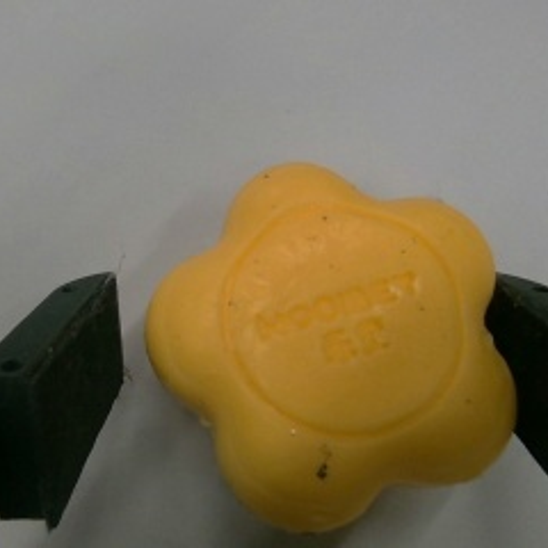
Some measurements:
lens-to-yellow flower-shaped soap bar at (320,343) distance (centimeters) ... 7.9
width across the yellow flower-shaped soap bar at (320,343) (centimeters) ... 5.8
